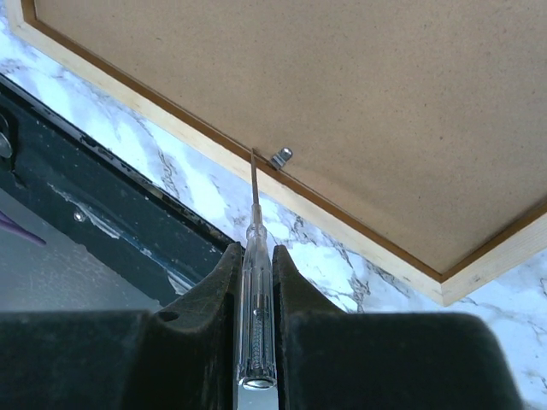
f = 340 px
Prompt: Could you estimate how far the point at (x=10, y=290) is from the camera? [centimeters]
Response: 50.6 cm

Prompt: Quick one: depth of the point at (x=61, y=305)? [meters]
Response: 0.462 m

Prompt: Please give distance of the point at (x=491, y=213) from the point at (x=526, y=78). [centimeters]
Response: 6.7 cm

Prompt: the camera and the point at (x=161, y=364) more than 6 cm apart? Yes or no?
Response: no

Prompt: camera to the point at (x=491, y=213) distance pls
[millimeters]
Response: 173 mm

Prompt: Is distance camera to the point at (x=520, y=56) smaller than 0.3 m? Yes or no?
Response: yes

